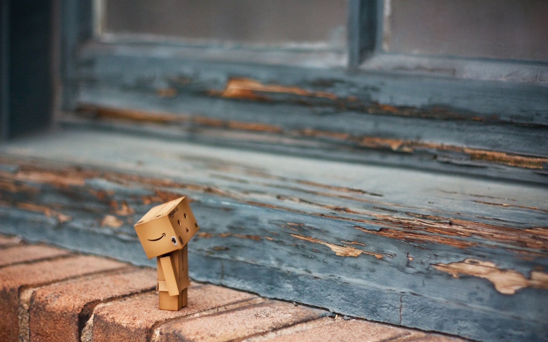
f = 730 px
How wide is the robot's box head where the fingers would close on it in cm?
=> 4.4 cm.
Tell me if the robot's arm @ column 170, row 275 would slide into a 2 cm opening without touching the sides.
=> Yep.
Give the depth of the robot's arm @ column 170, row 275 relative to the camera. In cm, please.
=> 55.1 cm.
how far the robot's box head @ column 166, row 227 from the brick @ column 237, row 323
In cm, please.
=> 8.9 cm.
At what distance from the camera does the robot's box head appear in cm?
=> 53.9 cm.
